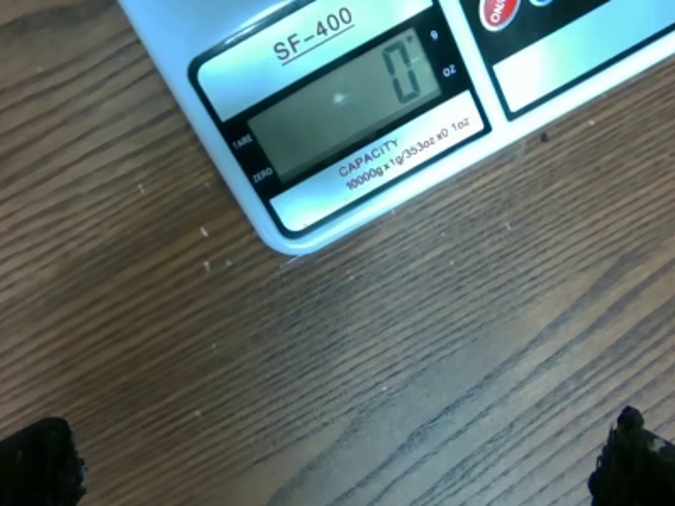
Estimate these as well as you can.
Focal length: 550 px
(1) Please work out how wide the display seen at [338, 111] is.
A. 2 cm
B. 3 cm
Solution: A.
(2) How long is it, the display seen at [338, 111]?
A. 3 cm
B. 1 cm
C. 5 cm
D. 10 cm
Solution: C.
